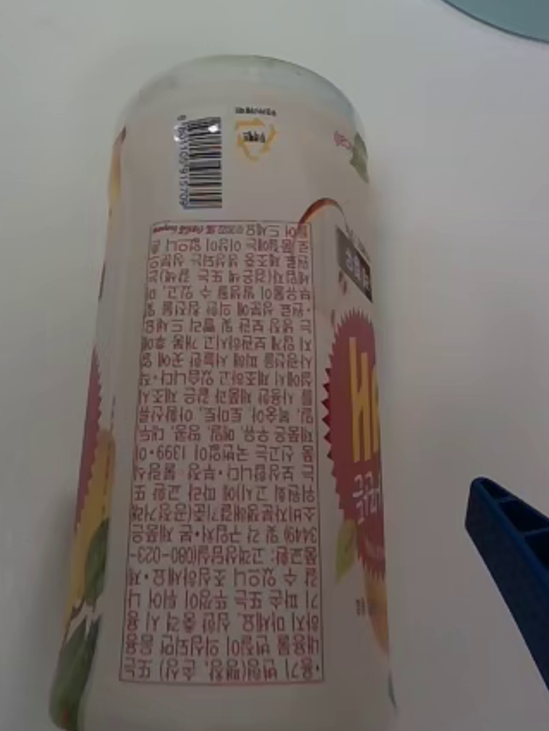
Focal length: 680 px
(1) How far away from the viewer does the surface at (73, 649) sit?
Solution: The camera is 4.9 in from the surface at (73, 649).
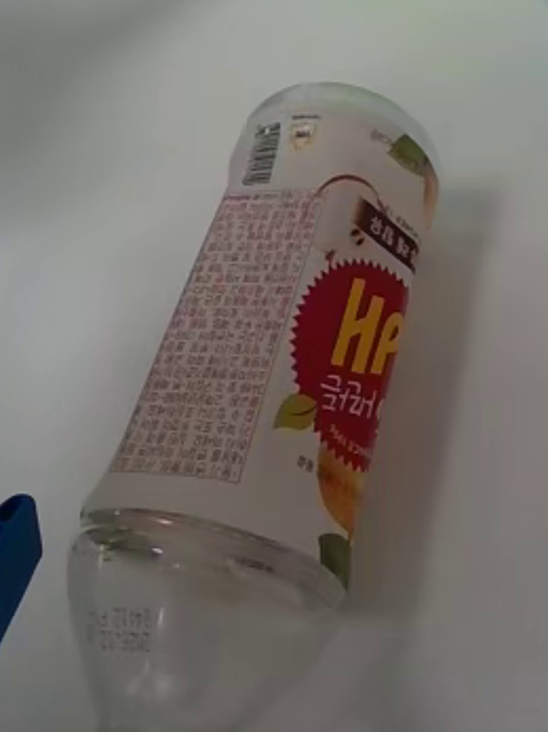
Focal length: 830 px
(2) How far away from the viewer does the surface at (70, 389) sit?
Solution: The camera is 12.4 in from the surface at (70, 389).
